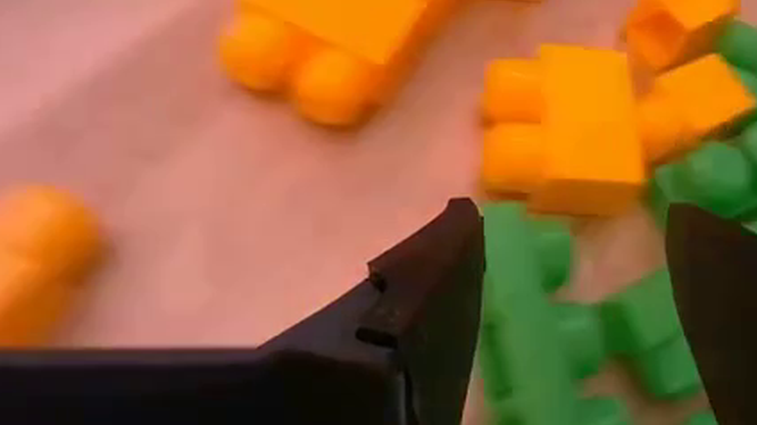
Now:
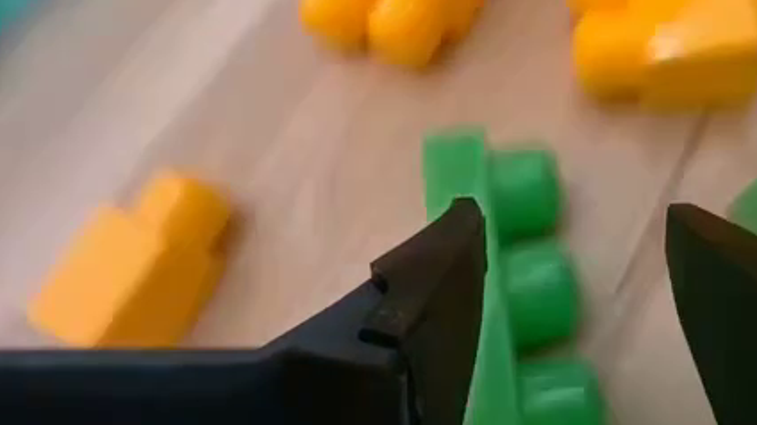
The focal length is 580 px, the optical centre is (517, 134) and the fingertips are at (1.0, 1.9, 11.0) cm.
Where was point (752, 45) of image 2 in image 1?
[631, 181]
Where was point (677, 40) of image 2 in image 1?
[577, 164]
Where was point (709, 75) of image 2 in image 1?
[594, 197]
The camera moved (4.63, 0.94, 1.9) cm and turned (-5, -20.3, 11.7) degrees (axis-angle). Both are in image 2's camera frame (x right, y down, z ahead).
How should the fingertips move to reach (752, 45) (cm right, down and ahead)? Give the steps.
Match in image 1: (631, 181)
Lens distortion: small
Corrected for the turn = (631, 181) rotated by (5, 20.3, -11.7) degrees = (873, 82)
Shift in x = 873 − 752 = 121 px
Pixels from centre = 873 − 517 = 356 px
Depth = (focal length × move right − pixels from centre × move ahead) / shift = (580 × 4.63 − 356 × 1.9) / 121 = (2685.4 − 676.4) / 121 = 2009 / 121 = 16.6 cm
Right of the camera = (x − centre x) × depth / focal length = (752 − 517) × 16.6 / 580 = 6.7 cm
Down from the camera = (y − centre y) × depth / focal length = (45 − 134) × 16.6 / 580 = -2.5 cm
Offset = (right, down, depth) − fingertips = (6.7, -2.5, 16.6) − (1.0, 1.9, 11.0) = (5.7, -4.4, 5.6) cm
Between the fingers? no
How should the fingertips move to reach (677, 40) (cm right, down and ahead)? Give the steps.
Match in image 1: (577, 164)
Lens distortion: small
Corrected for the turn = (577, 164) rotated by (5, 20.3, -11.7) degrees = (801, 77)
Shift in x = 801 − 677 = 124 px
Pixels from centre = 801 − 517 = 284 px
Depth = (focal length × move right − pixels from centre × move ahead) / shift = (580 × 4.63 − 284 × 1.9) / 124 = (2685.4 − 539.6) / 124 = 2145.8 / 124 = 17.3 cm
Right of the camera = (x − centre x) × depth / focal length = (677 − 517) × 17.3 / 580 = 4.8 cm
Down from the camera = (y − centre y) × depth / focal length = (40 − 134) × 17.3 / 580 = -2.8 cm
Offset = (right, down, depth) − fingertips = (4.8, -2.8, 17.3) − (1.0, 1.9, 11.0) = (3.8, -4.7, 6.3) cm
Between the fingers? no
